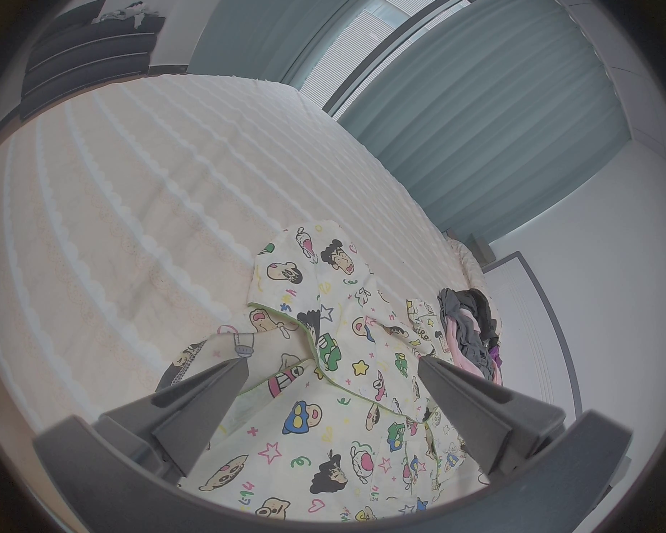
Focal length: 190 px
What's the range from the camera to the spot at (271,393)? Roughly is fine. 6 inches
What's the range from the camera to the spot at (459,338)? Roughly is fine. 19 inches
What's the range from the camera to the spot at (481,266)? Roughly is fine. 53 inches
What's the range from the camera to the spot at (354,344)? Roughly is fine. 10 inches
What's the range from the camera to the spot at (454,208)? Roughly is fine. 54 inches
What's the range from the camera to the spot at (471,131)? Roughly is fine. 37 inches
